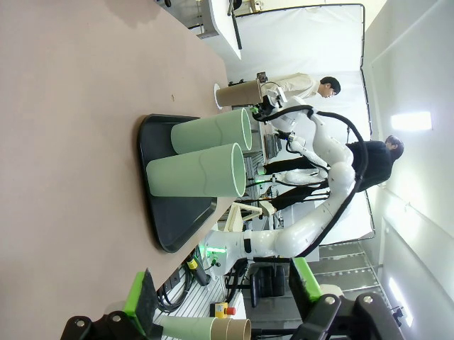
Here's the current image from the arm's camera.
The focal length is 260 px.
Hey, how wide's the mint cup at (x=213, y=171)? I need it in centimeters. Approximately 6.9 centimeters.
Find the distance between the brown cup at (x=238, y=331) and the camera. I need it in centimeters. Its depth is about 55.8 centimeters.
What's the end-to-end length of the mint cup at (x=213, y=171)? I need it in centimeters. Best guess, 16.3 centimeters.
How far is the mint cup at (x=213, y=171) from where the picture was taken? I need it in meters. It's roughly 0.366 meters from the lens.
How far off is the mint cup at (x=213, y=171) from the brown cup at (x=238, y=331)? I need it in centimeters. About 43.9 centimeters, straight-line.
